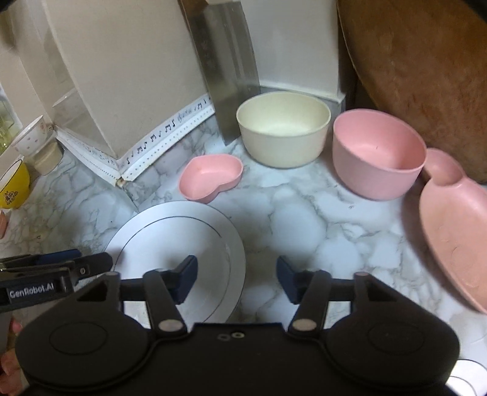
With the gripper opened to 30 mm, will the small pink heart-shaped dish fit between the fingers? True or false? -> false
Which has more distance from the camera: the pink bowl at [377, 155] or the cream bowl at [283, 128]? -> cream bowl
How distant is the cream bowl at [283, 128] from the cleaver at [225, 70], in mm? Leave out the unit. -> 117
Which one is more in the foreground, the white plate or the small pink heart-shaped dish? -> white plate
